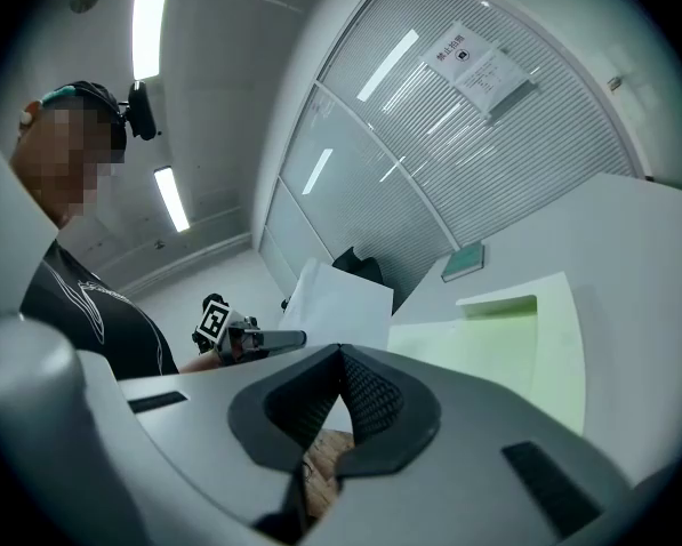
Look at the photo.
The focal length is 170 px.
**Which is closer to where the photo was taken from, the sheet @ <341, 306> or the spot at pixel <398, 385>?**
the spot at pixel <398, 385>

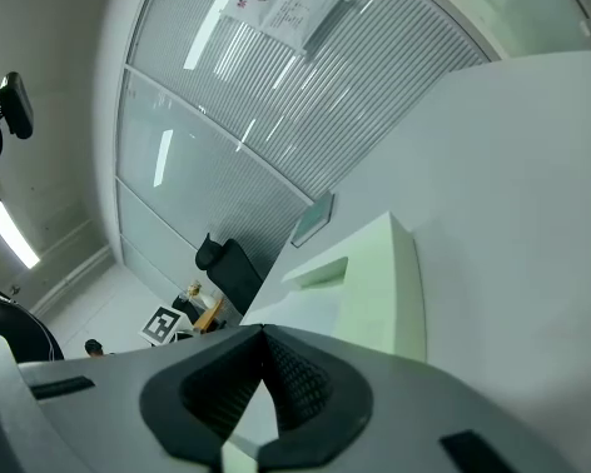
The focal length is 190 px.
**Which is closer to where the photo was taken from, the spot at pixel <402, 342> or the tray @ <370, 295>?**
the spot at pixel <402, 342>

